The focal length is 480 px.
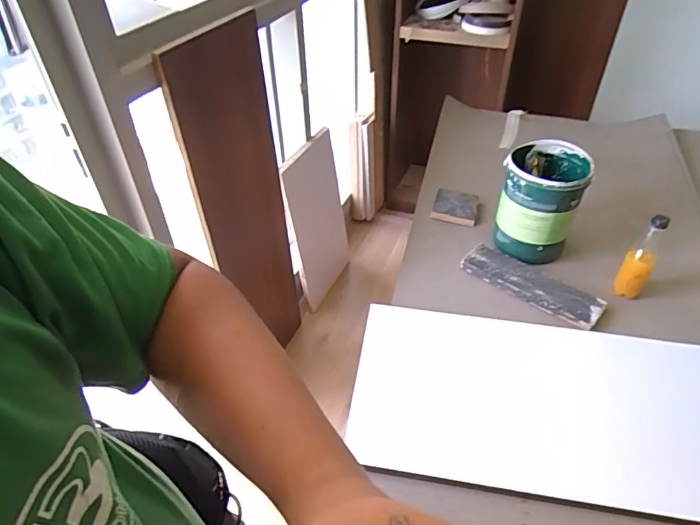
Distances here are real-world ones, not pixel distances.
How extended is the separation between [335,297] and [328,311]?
0.064 metres

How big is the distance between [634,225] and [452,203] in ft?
1.481

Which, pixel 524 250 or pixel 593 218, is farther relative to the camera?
pixel 593 218

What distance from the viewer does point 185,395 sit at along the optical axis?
0.328 meters

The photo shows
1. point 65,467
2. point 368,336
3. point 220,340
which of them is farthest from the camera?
point 368,336

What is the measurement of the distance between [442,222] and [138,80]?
2.419 ft

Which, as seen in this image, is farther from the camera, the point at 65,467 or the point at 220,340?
the point at 220,340

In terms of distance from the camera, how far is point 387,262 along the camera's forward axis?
2.002 meters

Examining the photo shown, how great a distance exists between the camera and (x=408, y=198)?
2246mm

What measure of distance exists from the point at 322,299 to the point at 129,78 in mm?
1109

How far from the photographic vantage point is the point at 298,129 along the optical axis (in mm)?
1571

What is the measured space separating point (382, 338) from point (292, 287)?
0.821 meters

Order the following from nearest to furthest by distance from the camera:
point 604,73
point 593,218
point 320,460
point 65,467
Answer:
point 65,467, point 320,460, point 593,218, point 604,73

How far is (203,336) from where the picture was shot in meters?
0.328

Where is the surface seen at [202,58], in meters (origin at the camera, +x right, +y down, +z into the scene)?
(-0.309, -0.427, 1.010)

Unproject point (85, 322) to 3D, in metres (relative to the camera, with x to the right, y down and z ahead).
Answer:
(-0.149, 0.034, 0.271)

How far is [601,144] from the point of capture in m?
1.508

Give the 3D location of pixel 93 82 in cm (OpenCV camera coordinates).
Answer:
(-41.9, -29.4, 78.7)

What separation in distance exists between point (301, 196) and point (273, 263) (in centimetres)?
25.9

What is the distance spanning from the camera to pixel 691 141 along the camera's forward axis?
1.461m

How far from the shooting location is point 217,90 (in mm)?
1071

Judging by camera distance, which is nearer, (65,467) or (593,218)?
(65,467)

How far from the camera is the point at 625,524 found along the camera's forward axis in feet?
2.276
